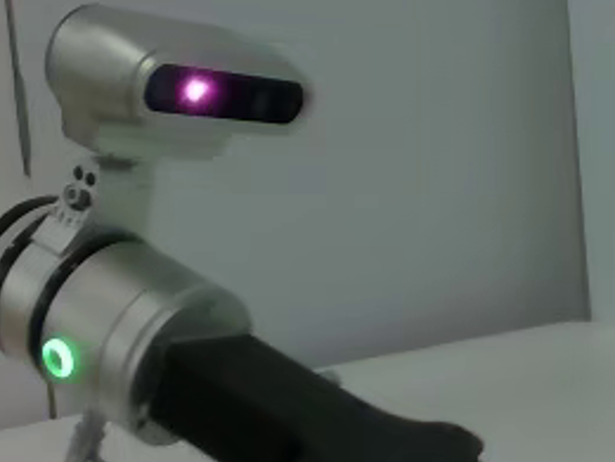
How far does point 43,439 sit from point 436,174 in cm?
31.6

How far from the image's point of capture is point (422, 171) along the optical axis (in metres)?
0.971

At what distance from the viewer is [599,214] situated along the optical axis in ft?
3.295

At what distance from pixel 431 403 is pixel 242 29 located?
0.853 feet

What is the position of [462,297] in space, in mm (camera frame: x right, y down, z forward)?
(109, 47, 1003)

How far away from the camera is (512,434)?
2.575ft

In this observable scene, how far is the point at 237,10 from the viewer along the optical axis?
0.895m

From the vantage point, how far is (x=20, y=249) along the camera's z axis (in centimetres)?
49.5

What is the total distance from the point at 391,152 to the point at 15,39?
0.852 ft

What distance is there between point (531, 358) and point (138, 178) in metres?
0.485

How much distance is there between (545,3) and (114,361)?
0.605 meters

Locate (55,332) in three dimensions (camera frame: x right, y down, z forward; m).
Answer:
(-0.083, 0.033, 0.483)

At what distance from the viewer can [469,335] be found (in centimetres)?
101.0

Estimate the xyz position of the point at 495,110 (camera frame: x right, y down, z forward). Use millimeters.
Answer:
(131, -84, 988)

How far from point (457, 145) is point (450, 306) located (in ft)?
0.374

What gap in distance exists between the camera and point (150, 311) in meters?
0.472

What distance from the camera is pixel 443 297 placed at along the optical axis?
99.6 centimetres

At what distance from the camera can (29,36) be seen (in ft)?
2.770
